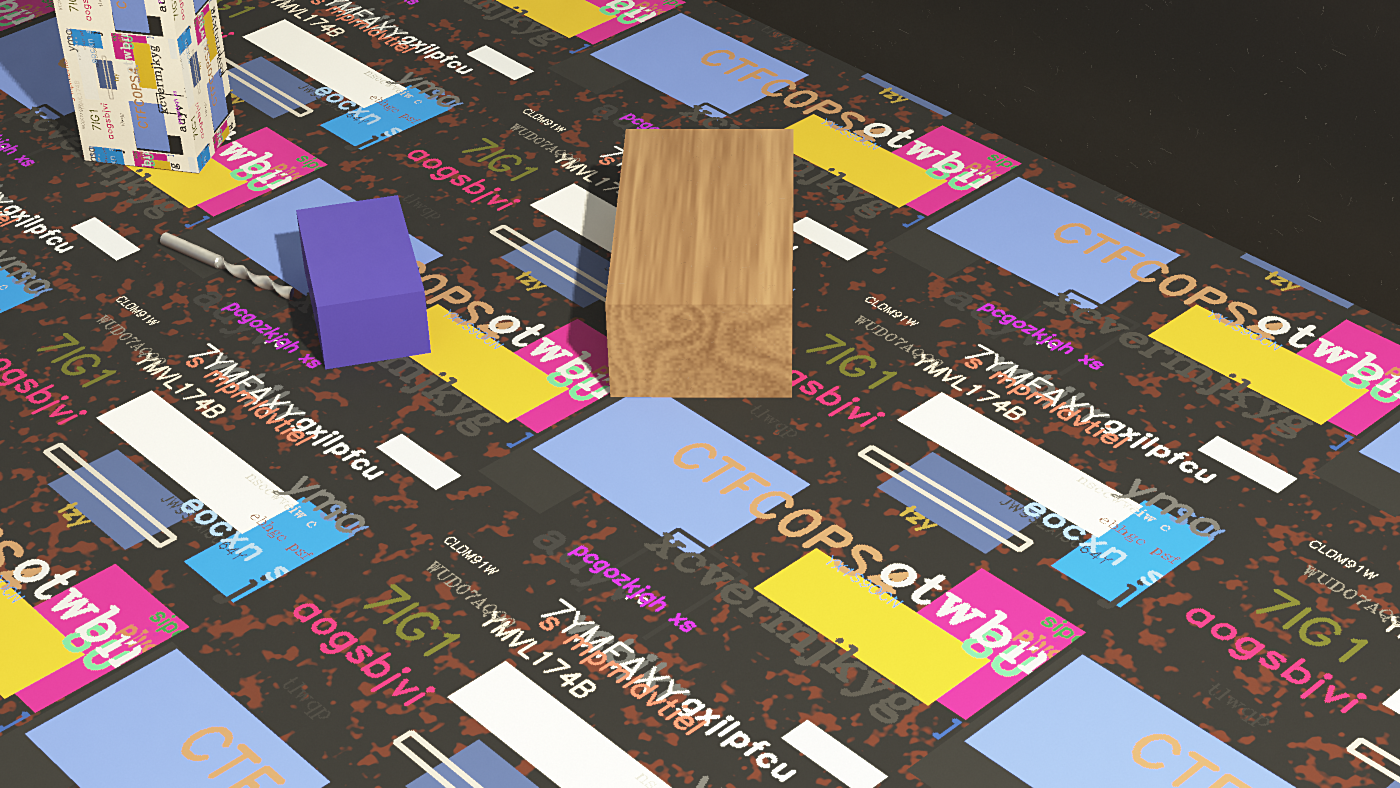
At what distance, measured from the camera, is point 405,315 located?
0.83m

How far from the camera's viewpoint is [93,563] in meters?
0.76

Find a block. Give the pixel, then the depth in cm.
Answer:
(702, 265), 81.3 cm

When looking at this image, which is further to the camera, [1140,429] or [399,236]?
[399,236]

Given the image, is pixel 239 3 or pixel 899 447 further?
pixel 239 3

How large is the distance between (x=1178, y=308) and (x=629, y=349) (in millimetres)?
194

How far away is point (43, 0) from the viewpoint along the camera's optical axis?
1.06 m

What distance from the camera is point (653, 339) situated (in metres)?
0.80

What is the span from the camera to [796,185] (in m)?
0.92

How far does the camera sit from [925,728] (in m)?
0.69

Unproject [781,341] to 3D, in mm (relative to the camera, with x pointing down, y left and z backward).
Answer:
(-17, -26, -802)

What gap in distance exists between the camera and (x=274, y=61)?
100.9cm

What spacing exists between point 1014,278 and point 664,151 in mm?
131

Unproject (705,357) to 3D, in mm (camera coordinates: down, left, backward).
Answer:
(-12, -2, -807)

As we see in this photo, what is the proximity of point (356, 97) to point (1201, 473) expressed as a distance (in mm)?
387

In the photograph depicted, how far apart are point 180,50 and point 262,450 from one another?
0.19 metres

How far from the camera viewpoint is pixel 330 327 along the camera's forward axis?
82.5cm

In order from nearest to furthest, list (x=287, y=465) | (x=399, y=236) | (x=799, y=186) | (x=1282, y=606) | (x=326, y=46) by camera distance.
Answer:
1. (x=1282, y=606)
2. (x=287, y=465)
3. (x=399, y=236)
4. (x=799, y=186)
5. (x=326, y=46)
